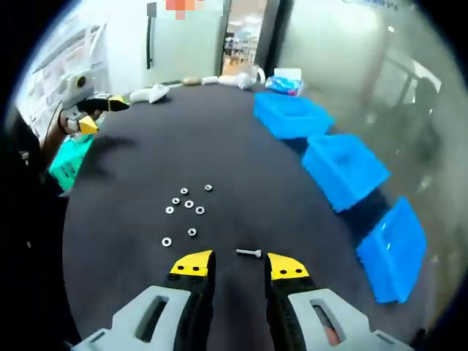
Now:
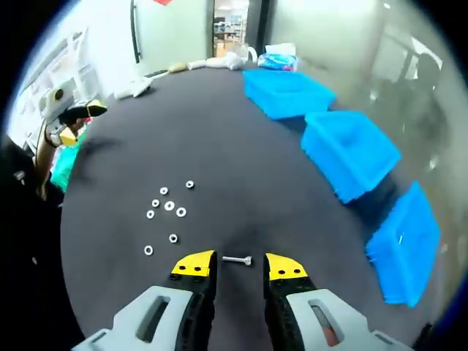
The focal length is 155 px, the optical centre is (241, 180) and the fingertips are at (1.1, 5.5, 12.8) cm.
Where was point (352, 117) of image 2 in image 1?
[348, 140]
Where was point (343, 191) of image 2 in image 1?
[336, 202]
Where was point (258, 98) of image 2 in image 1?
[266, 119]
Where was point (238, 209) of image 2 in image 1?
[249, 212]
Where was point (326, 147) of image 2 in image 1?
[324, 165]
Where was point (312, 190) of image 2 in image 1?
[310, 201]
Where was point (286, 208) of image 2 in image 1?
[288, 214]
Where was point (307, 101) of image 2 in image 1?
[309, 124]
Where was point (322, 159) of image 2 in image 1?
[319, 175]
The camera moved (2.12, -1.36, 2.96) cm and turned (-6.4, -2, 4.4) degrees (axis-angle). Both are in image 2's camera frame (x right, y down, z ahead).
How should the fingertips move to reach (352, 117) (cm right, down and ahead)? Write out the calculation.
In image 1: (348, 140)
Lens distortion: too large to triangulate
Estimated depth ≈ 20.4 cm
Right of the camera ≈ 19.6 cm
Down from the camera ≈ -11.2 cm
Offset = (right, down, depth) - fingertips = (19.6, -11.2, 20.4) - (1.1, 5.5, 12.8) = (18.5, -16.7, 7.6) cm
Would closing now pinch that exact spot? no
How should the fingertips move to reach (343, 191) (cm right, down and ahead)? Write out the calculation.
In image 1: (336, 202)
Lens distortion: too large to triangulate
Estimated depth ≈ 15.9 cm
Right of the camera ≈ 12.4 cm
Down from the camera ≈ 1.3 cm
Offset = (right, down, depth) - fingertips = (12.4, 1.3, 15.9) - (1.1, 5.5, 12.8) = (11.3, -4.2, 3.1) cm
Would closing now pinch that exact spot? no
